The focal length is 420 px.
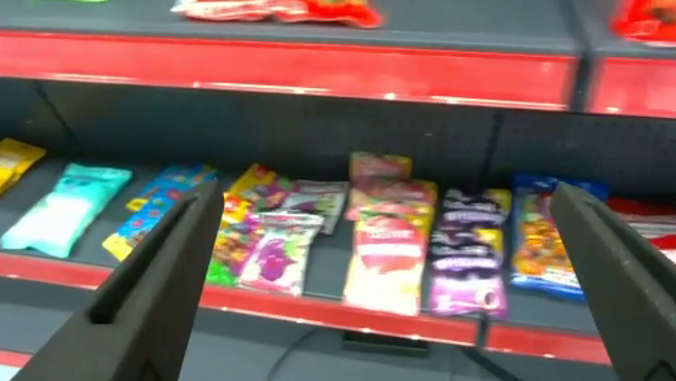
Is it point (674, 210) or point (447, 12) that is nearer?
point (447, 12)

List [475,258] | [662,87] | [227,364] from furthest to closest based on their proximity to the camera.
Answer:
1. [227,364]
2. [475,258]
3. [662,87]

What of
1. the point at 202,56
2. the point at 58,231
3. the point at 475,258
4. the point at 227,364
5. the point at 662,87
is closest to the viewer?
the point at 662,87

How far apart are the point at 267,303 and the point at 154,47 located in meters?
0.420

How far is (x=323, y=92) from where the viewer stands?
36.0cm

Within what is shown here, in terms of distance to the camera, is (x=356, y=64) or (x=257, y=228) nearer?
(x=356, y=64)

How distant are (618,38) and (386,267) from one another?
434mm

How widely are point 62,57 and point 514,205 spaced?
2.110 feet

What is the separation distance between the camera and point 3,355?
1051 mm

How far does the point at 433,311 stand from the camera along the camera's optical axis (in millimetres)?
616

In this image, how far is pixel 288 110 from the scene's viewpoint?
787 millimetres

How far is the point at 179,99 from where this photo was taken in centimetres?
81.8

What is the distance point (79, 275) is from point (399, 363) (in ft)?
2.189

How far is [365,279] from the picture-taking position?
25.81 inches

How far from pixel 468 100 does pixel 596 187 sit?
0.526m

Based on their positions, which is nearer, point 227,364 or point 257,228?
point 257,228

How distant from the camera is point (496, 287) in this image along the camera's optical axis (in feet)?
2.049

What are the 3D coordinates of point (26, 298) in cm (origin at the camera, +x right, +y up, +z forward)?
(-82.2, -28.7, 115.2)

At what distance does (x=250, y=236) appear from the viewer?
2.412 feet

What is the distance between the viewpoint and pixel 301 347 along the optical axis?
38.85 inches

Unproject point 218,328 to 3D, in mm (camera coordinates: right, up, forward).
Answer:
(-290, -336, 1035)

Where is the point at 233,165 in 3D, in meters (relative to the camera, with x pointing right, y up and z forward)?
(-0.212, 0.050, 0.889)

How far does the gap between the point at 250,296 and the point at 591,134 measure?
608 millimetres
